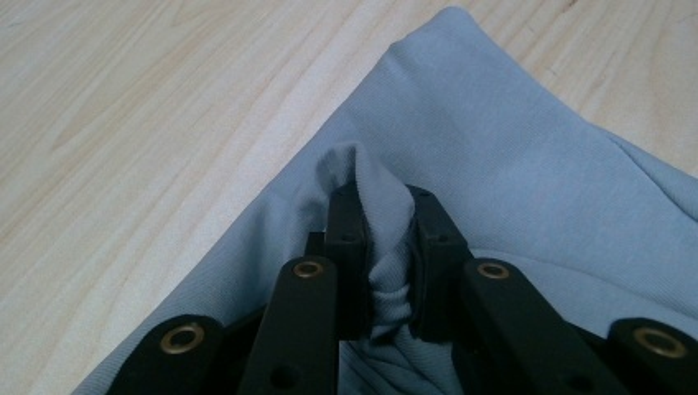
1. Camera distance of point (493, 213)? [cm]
Roughly 10.3 cm from the viewpoint.
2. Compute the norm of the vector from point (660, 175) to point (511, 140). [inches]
Straight line: 1.5 in.
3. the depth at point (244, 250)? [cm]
Looks like 10.0 cm.
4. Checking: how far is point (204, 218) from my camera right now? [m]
Around 0.130 m.
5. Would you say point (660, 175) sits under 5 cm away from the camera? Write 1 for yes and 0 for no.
0
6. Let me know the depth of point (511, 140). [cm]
Roughly 10.4 cm from the viewpoint.
